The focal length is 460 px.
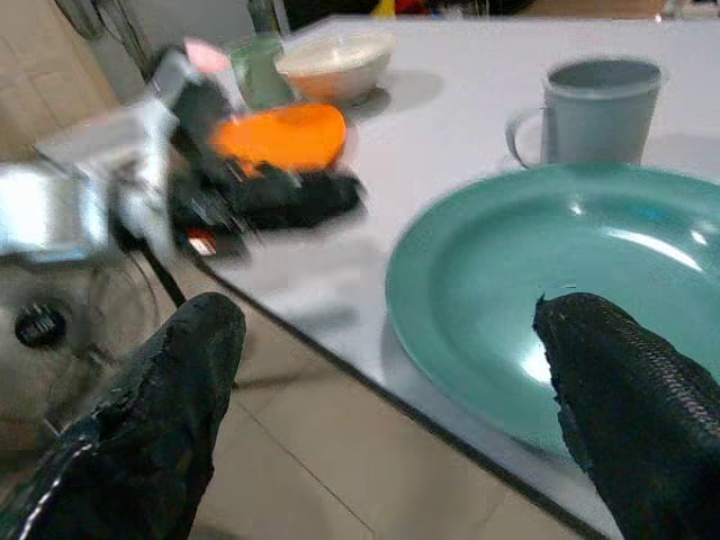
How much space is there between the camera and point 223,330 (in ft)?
0.293

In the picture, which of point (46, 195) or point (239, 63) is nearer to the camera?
point (46, 195)

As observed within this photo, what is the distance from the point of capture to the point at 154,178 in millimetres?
248

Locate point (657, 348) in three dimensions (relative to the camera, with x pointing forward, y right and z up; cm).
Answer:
(7.1, 4.6, -1.3)

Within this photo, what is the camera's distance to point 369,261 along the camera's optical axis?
13.42 inches

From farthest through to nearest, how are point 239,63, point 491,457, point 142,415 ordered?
1. point 239,63
2. point 491,457
3. point 142,415

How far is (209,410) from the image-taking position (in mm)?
77

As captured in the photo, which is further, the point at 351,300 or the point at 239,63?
the point at 239,63

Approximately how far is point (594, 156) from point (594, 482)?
11.75 inches

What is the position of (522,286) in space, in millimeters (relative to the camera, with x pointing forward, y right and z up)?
(284, 101, -13)

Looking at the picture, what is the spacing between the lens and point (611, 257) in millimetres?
285

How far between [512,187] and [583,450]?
277mm

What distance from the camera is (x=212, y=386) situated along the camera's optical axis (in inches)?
3.18

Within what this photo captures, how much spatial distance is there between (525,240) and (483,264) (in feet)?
0.128

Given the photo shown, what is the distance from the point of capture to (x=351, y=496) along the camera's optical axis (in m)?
0.868

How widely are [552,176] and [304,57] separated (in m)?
0.453

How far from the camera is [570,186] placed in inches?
12.72

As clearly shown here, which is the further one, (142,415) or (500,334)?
(500,334)

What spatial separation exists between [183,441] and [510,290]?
24.5 centimetres

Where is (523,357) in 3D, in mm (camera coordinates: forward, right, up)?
(245, 88, -49)

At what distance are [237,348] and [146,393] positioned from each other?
1.25 inches

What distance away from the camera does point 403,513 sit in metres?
0.837

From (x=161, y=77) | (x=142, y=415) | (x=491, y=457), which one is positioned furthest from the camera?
(x=161, y=77)
